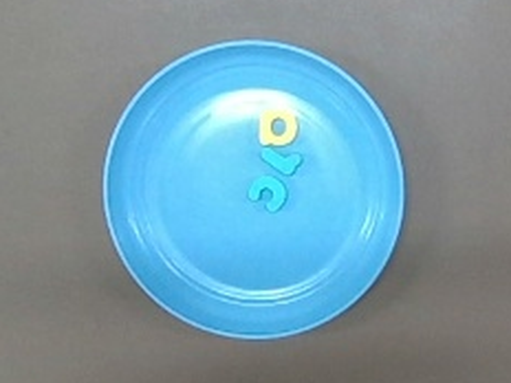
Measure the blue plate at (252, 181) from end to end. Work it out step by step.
Actual span ≈ 19.8 cm
Edge pixels: (147, 83), (360, 296)
Span in the image = √((360 - 147)² + (296 - 83)²) = 301 px
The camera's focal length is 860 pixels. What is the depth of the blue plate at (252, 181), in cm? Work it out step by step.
Distance = focal length · actual span / span in the image = 860 · 19.8 / 301 = 56.6 cm
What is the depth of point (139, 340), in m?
0.604
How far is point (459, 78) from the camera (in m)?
0.572
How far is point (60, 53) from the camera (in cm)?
57.3
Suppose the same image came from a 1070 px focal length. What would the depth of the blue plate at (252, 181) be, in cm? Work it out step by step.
Distance = focal length · actual span / span in the image = 1070 · 19.8 / 301 = 70.4 cm
